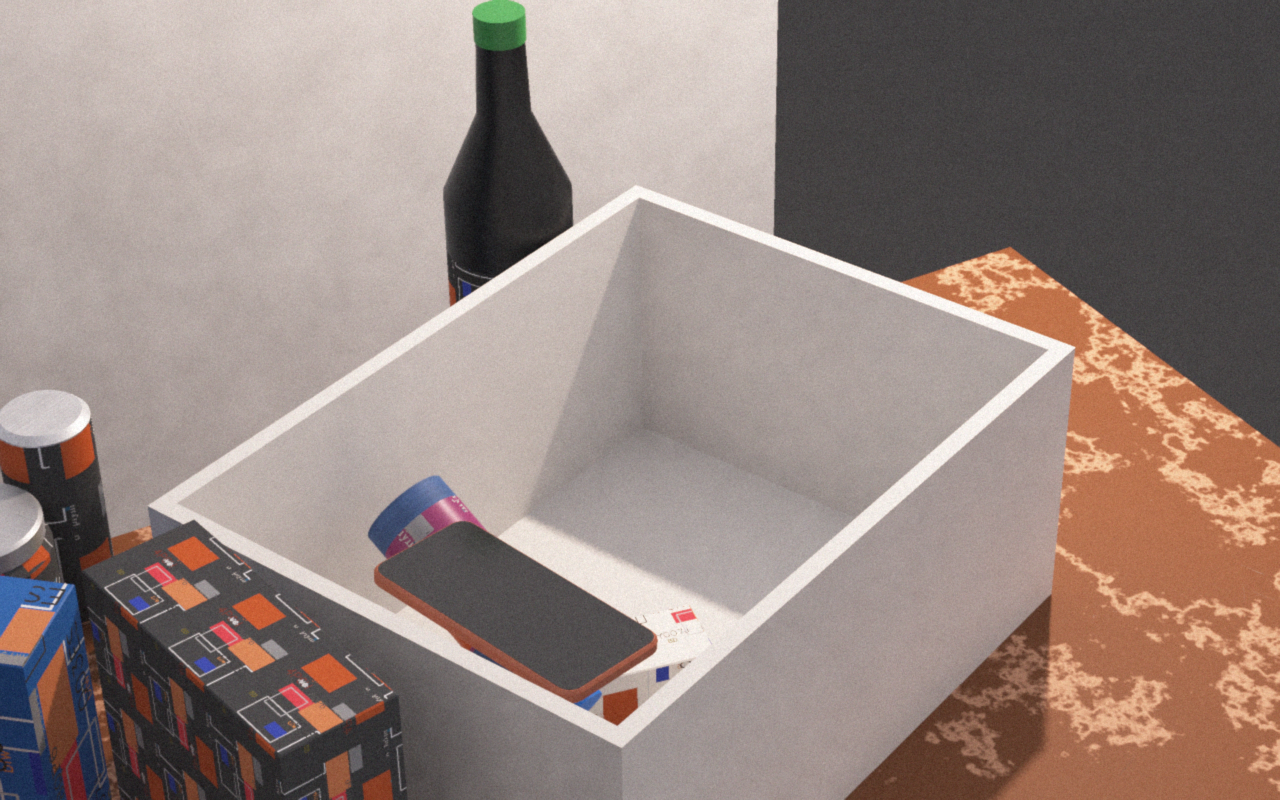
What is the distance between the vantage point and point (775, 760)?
50.07 inches

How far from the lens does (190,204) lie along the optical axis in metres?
1.854

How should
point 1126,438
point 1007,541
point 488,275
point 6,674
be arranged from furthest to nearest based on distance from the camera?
point 1126,438 → point 488,275 → point 1007,541 → point 6,674

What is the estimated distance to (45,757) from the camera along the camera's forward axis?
126.1cm

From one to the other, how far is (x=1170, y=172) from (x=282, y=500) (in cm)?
228.7

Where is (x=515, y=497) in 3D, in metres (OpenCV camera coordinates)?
(-0.074, 0.058, 1.543)

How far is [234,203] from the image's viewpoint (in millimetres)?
1872

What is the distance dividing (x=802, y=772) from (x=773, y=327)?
31.8 cm

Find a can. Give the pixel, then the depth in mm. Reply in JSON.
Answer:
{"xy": [59, 477], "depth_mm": 1420}

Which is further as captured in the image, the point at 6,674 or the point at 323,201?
the point at 323,201

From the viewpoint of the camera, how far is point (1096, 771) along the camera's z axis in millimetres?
1371

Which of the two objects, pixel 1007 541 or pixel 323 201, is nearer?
pixel 1007 541

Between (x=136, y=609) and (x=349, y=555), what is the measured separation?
0.279 m

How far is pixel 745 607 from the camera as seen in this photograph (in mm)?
1484

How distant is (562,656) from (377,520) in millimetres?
156

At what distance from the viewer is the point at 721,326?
154.8 centimetres

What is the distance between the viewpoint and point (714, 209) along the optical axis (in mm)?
2104

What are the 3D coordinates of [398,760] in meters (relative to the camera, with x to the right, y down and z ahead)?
(-0.105, 0.157, 1.126)
